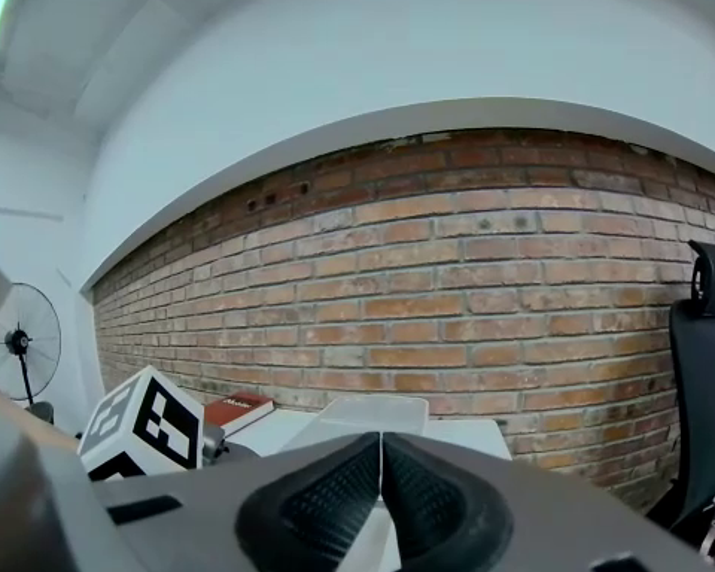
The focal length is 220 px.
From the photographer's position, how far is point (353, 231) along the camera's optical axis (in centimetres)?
54.1

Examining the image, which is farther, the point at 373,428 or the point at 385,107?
the point at 385,107

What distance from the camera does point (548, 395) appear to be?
357 millimetres

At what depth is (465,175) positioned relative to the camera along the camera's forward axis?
457 millimetres

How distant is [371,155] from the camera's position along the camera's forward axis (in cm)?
53.6

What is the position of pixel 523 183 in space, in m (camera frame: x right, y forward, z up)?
(0.362, 0.410, 0.242)

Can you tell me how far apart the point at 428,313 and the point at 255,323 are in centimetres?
48.2

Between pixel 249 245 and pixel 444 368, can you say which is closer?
pixel 444 368

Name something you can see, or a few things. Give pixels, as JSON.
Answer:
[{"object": "standing fan", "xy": [18, 349]}]

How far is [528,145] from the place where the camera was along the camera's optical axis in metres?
0.41

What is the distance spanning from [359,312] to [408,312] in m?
0.12

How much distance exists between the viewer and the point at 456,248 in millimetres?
457

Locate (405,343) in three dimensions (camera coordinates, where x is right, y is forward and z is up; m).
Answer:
(0.108, 0.484, -0.128)

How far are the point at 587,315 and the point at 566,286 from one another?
83 millimetres

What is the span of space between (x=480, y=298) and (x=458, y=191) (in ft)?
0.81

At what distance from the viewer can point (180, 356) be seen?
30.44 inches

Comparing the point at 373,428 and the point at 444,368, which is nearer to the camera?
the point at 373,428

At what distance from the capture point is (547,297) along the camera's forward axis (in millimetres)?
380
